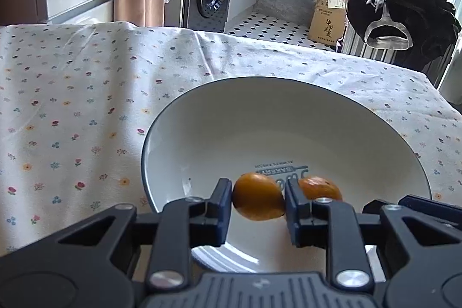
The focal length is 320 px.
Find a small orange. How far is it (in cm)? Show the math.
Position in the image: (257, 196)
Edges: (258, 173), (258, 220)
Span in the image = 220 − 173 = 47 px
True span ≈ 2.1 cm
Depth = focal length × true span / span in the image = 320 × 2.1 / 47 = 14.3 cm
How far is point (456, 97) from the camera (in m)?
1.133
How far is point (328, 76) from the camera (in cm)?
40.2
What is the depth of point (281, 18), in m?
2.709
